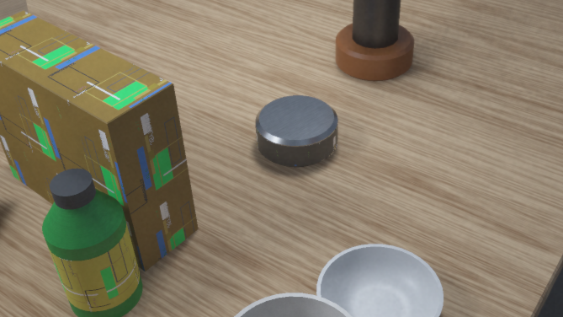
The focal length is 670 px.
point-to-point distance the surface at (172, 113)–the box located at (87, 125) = 6.5 cm
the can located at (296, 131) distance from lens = 66.3 cm
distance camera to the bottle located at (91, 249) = 48.6 cm
